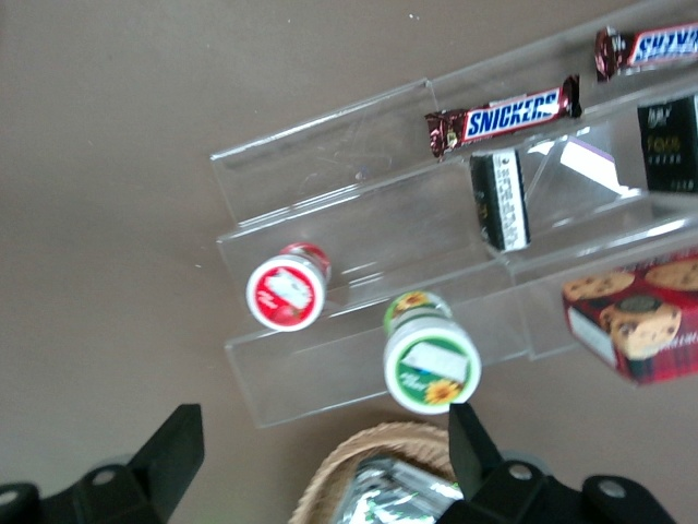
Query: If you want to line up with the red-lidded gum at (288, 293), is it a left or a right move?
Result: left
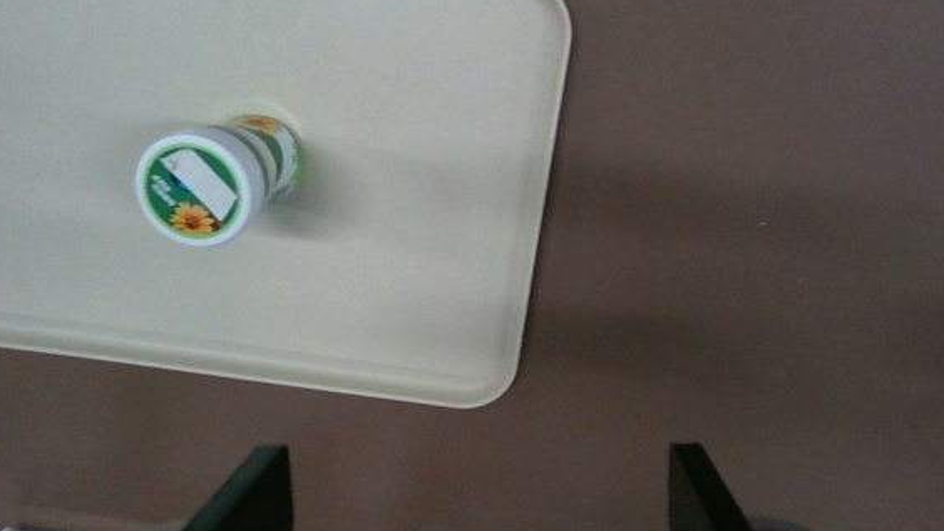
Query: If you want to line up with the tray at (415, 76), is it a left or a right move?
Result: left
